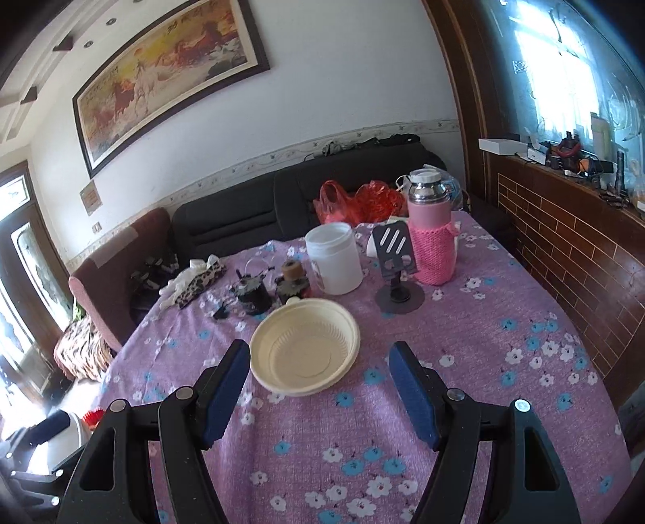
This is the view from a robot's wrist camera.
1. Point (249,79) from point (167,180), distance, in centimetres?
98.0 centimetres
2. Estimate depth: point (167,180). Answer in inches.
61.3 inches
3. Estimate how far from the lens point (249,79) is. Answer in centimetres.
118.8 centimetres
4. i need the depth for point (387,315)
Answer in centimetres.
36.7 centimetres
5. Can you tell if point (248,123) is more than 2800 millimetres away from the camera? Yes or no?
no
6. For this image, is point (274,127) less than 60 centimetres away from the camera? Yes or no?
no
